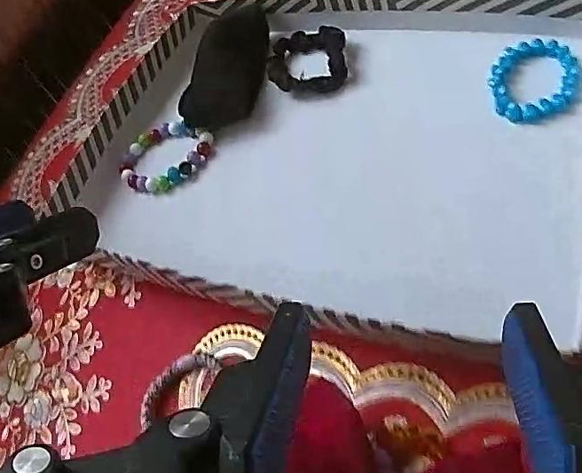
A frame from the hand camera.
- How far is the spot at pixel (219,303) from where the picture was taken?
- About 303 millimetres.
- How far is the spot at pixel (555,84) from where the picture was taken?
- About 288 millimetres.
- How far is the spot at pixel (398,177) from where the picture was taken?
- About 298 millimetres.
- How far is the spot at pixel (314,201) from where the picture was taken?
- About 312 millimetres.
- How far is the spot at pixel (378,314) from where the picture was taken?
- About 261 millimetres.
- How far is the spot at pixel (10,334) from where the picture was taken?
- About 130 millimetres.
